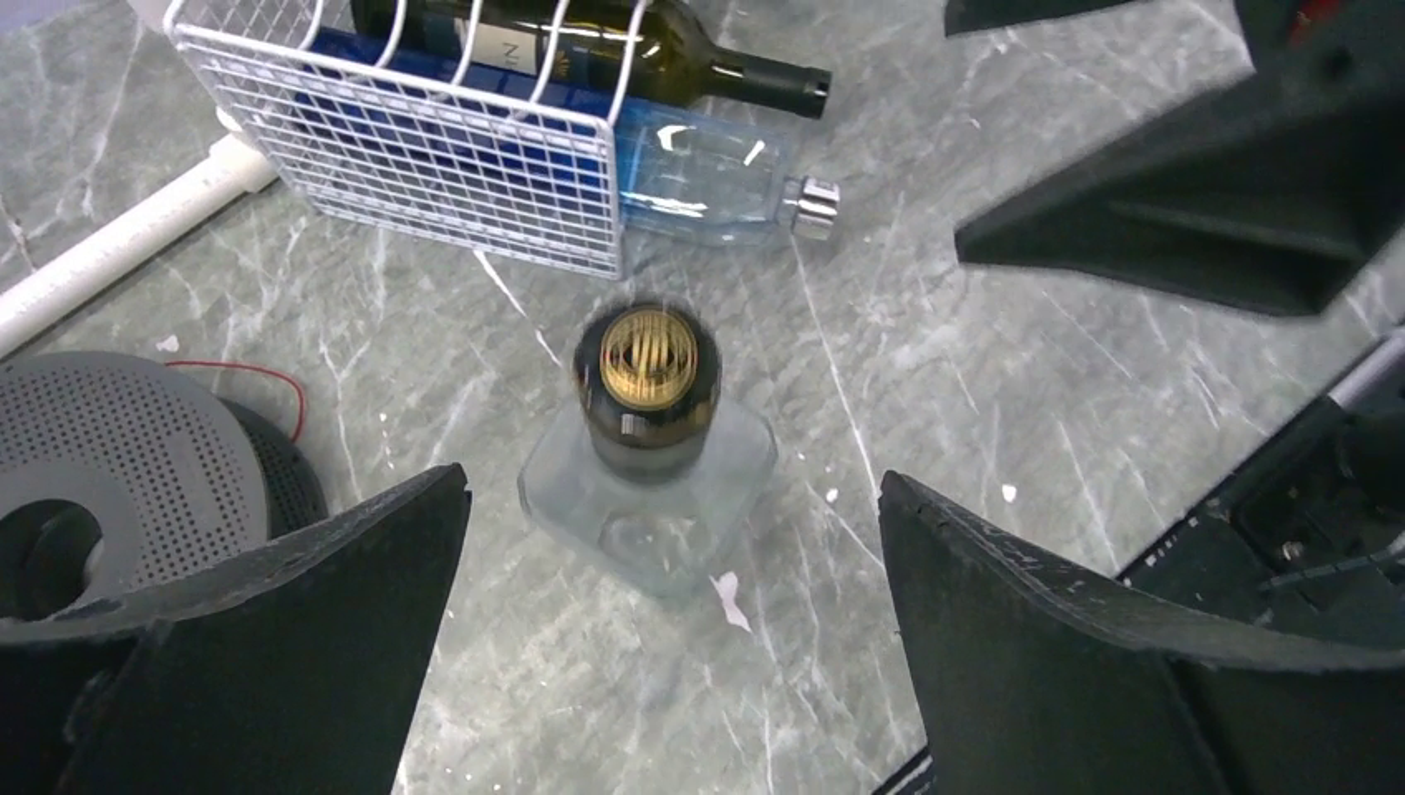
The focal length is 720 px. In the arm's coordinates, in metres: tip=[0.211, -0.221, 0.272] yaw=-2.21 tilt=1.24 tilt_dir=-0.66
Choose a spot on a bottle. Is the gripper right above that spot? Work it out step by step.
Bottle: at (685, 70)
Spot straight below the gripper: (651, 595)
Offset right in the image ≈ 0.008 m
Offset up in the image ≈ 0.303 m
Image right, in the arm's axes = (cos(yaw), sin(yaw)) = (cos(-2.21), sin(-2.21)) = (-0.597, -0.803)
Image up, in the arm's axes = (-sin(yaw), cos(yaw)) = (0.803, -0.597)
Move = offset right · image right + offset up · image up = 0.008 · (-0.597, -0.803) + 0.303 · (0.803, -0.597) = (0.239, -0.187) m
New position = tip + move = (0.211, -0.221) + (0.239, -0.187) = (0.450, -0.408) m
Length of the move = √(0.239² + (-0.187)²) = 0.303 m
Lined up (within 0.02 m)? 0.303 ≥ 0.02, so no
